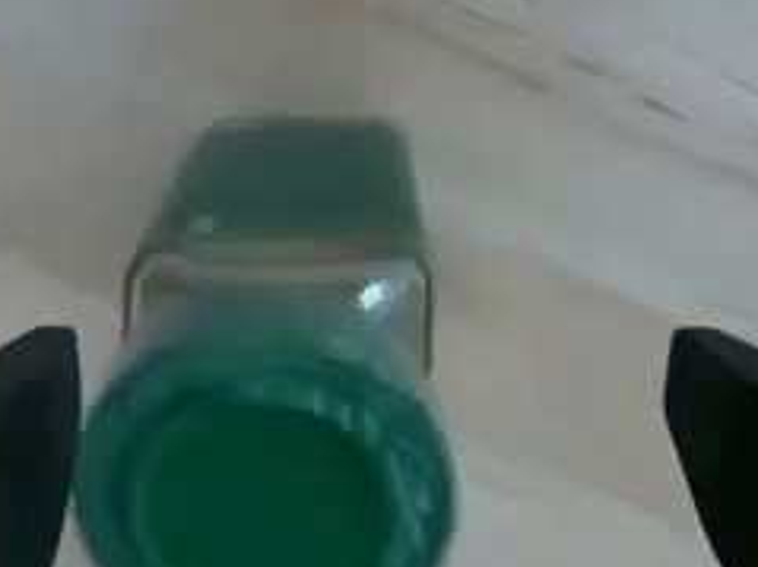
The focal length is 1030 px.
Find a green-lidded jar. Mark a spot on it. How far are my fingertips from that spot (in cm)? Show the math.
Where the fingertips would meet: pixel (380, 371), depth ≈ 10.9 cm
Green-lidded jar: pixel (267, 470), depth ≈ 11.4 cm
Ahead = object depth - fingertip depth = 11.4 - 10.9 = 0.5 cm
Right of the fingertips ≈ -1.2 cm
Down from the fingertips ≈ 1.2 cm
Distance = √(ahead² + right² + down²) = √(0.5² + (-1.2)² + 1.2²) = 1.8 cm
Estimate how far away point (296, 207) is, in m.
0.156
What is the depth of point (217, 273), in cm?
13.5
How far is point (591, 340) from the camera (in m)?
0.224
